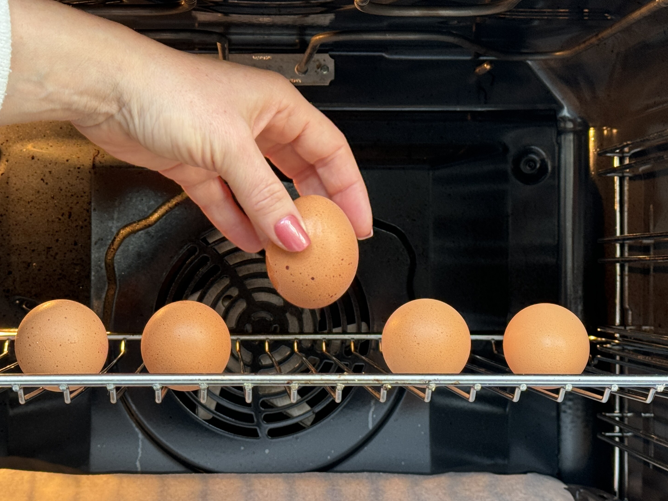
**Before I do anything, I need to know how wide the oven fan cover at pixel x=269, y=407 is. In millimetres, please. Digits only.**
155

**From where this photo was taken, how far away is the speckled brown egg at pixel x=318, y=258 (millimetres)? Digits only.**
409

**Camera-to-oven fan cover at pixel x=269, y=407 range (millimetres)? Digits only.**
531

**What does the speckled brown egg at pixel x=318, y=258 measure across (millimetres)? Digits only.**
43

